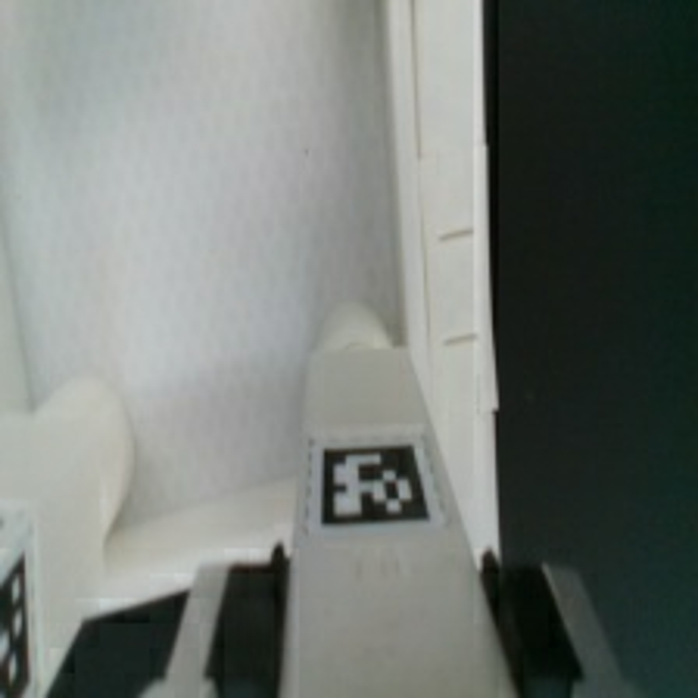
The distance from the camera to the point at x=549, y=104 is 0.18 m.
From the viewpoint of this photo, the point at x=534, y=38 is 0.18 m away.
The distance between the camera and the point at x=250, y=415 comes out to 0.19 m.
Looking through the camera, the point at x=166, y=369 is about 0.19 m away.
The distance from the camera to the point at x=531, y=353 is 0.19 m.
The point at x=310, y=222 sits 0.18 m from the camera.
